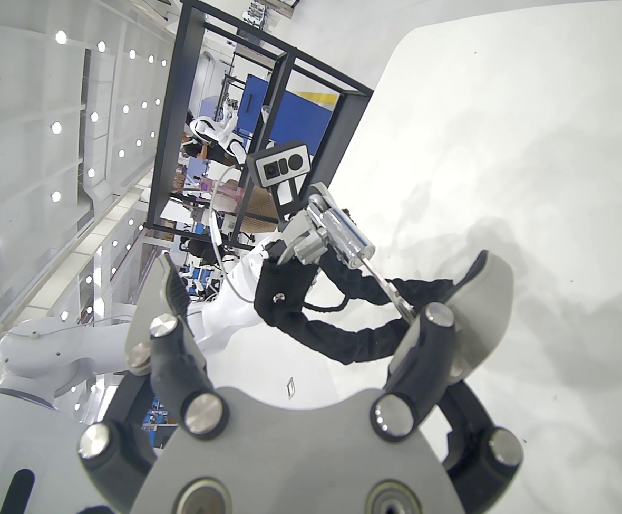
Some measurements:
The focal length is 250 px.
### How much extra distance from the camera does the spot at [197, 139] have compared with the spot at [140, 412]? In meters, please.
2.96 m

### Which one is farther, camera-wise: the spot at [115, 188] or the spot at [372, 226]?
The spot at [115, 188]

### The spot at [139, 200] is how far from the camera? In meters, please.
5.31 m

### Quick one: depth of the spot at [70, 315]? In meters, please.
3.97 m

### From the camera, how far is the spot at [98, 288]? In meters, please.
4.49 m

